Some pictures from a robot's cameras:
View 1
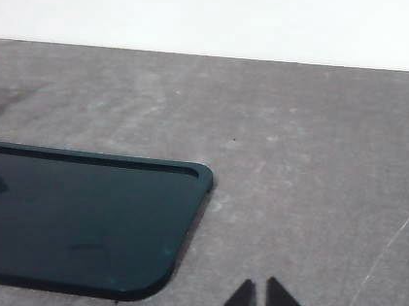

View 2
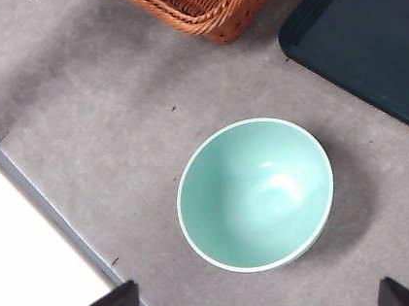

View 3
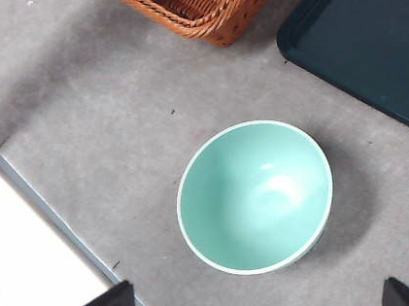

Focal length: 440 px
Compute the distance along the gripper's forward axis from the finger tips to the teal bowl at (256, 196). roughly 248 millimetres
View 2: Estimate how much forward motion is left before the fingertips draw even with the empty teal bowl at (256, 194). roughly 249 millimetres
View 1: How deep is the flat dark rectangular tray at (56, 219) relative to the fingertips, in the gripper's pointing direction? roughly 198 millimetres
